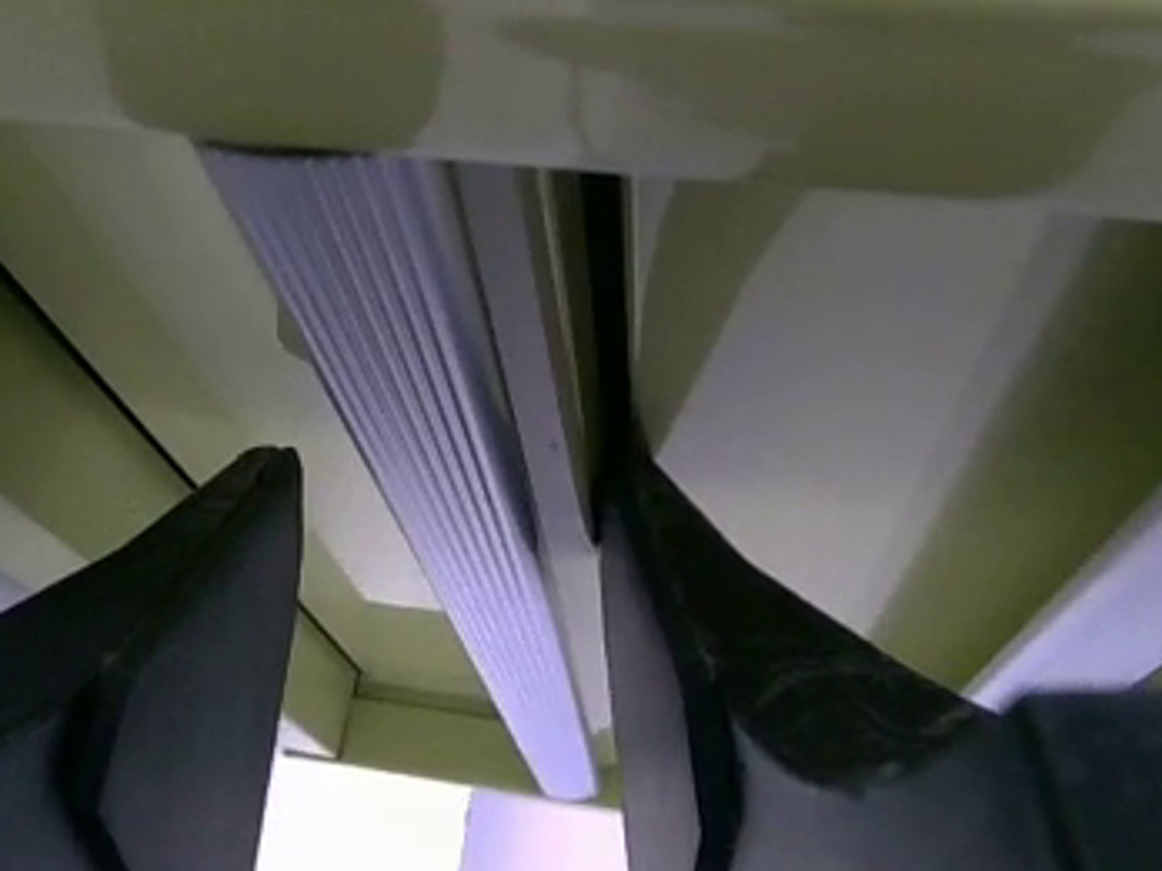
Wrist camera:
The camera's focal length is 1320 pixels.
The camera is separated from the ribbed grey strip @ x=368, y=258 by 3.2 inches.
